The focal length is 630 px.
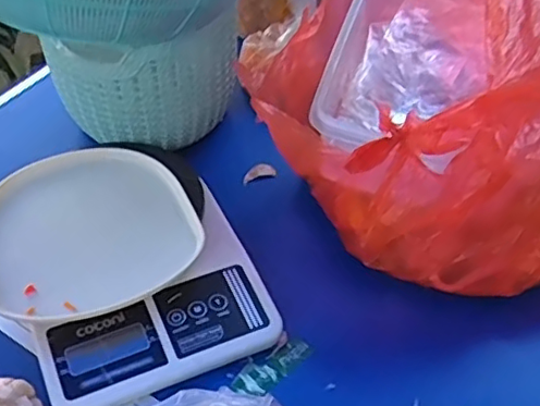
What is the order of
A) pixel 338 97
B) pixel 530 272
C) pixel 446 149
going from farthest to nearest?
pixel 338 97 > pixel 530 272 > pixel 446 149

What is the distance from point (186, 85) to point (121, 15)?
11.5 centimetres

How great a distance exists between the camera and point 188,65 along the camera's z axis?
0.502m

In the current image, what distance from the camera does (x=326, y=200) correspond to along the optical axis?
0.493 m

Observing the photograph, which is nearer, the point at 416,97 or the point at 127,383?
the point at 127,383

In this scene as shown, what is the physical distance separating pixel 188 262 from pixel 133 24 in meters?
0.163

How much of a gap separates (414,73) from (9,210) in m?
0.332

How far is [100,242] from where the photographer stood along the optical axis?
0.449m

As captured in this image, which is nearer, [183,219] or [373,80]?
[183,219]

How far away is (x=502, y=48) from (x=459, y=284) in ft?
0.527

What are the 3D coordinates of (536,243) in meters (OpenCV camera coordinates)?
(0.184, 0.028, 0.440)

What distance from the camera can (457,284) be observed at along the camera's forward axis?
44.7cm

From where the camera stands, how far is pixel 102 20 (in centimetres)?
40.5

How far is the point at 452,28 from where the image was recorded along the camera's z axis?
1.791 feet

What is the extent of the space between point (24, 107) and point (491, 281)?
0.419 m

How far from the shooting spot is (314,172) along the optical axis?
0.487 m

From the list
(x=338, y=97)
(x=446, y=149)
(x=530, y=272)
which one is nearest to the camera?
(x=446, y=149)

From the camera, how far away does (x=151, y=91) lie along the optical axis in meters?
0.503

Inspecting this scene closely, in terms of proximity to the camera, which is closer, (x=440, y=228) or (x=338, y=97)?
(x=440, y=228)

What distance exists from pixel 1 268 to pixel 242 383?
0.592 feet

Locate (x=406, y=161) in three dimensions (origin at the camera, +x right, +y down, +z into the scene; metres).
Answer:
(0.085, -0.025, 0.398)

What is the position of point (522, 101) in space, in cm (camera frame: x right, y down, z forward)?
(16.0, -6.4, 41.3)

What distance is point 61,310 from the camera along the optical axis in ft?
1.345
